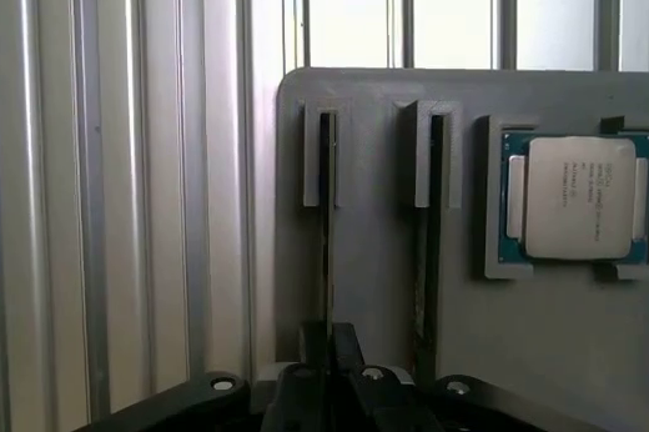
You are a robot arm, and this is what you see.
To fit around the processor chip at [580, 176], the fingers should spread four centimetres.
